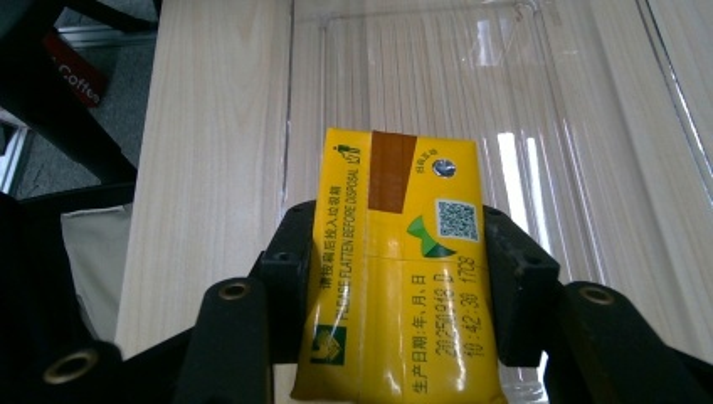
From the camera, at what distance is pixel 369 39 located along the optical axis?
25.8cm

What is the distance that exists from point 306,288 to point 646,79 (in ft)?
0.880

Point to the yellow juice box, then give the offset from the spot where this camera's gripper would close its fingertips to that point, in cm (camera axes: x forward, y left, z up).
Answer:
(396, 271), offset (-3.3, 0.0, -0.9)

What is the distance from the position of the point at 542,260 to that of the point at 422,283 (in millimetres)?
24

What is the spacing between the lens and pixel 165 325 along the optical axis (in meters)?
0.200

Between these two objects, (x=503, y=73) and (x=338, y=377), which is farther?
(x=503, y=73)

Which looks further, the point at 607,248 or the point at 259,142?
the point at 259,142

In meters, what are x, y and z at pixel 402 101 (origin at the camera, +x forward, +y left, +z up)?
(0.239, -0.031, 0.065)

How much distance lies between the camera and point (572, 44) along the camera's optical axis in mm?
245

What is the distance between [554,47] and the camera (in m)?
0.245

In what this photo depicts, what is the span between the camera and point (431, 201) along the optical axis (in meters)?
0.086

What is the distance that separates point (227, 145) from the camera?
0.773ft

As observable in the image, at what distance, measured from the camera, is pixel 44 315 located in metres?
0.277

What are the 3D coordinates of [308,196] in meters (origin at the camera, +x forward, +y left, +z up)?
(0.220, 0.028, 0.003)

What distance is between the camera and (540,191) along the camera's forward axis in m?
0.212

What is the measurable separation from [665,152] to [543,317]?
21.1 centimetres

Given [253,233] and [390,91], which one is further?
[390,91]

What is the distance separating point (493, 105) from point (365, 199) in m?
0.181
